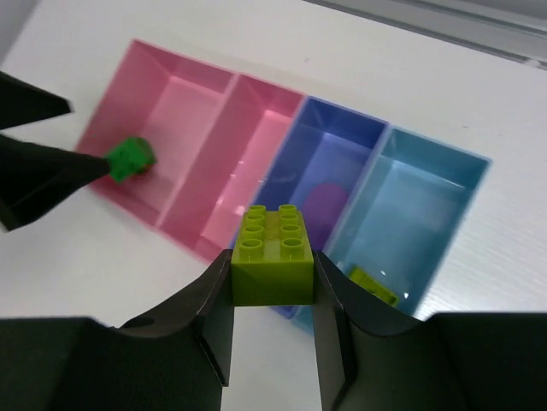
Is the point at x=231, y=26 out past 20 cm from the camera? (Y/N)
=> Y
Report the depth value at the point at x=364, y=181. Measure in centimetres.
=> approximately 25.1 cm
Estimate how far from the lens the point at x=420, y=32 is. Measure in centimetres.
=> approximately 34.0 cm
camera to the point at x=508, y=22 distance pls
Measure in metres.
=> approximately 0.317 m
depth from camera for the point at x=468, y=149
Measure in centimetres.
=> approximately 29.9 cm
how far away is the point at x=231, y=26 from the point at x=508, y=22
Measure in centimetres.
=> approximately 30.0 cm
